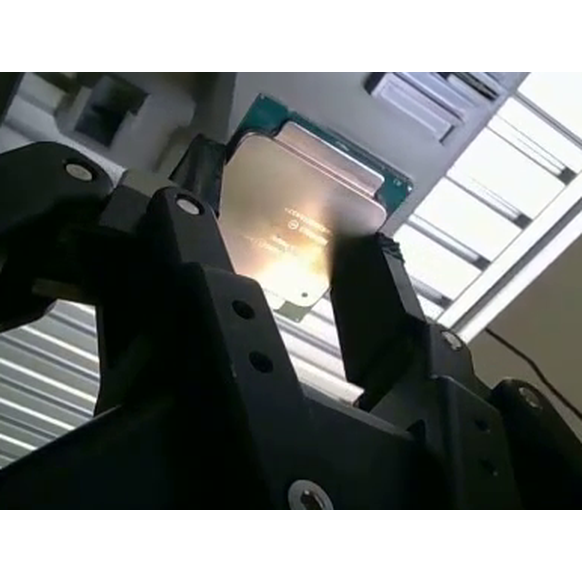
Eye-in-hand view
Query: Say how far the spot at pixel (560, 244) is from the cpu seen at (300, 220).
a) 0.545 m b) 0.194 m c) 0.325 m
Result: c
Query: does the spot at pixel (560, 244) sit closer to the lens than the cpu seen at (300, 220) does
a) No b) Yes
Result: a
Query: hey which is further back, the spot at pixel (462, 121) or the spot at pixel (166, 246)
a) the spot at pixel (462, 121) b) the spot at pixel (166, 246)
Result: a
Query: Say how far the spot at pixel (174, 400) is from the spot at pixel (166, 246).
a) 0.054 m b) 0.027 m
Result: b
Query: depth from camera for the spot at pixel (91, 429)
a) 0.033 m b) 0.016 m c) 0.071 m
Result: c
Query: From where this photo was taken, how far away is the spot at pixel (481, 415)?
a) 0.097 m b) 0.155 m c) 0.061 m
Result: a
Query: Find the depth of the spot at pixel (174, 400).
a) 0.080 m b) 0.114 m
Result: a
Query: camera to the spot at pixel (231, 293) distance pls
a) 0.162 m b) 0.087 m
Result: b
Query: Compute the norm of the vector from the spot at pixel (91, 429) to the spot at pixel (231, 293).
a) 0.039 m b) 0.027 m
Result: b
